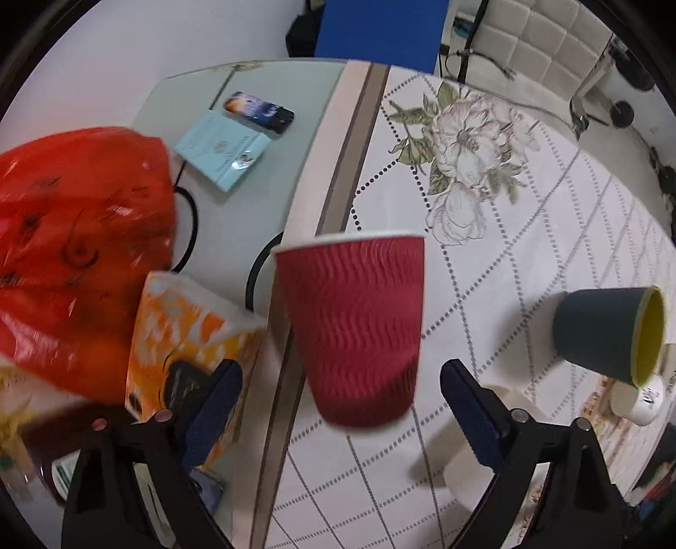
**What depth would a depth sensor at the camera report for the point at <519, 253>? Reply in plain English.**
The depth at the point at <519, 253> is 18.8 cm.

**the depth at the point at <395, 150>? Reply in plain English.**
The camera is separated from the point at <395, 150> by 20.0 cm.

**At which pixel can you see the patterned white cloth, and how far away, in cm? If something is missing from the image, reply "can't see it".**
<528, 237>, 18.7 cm

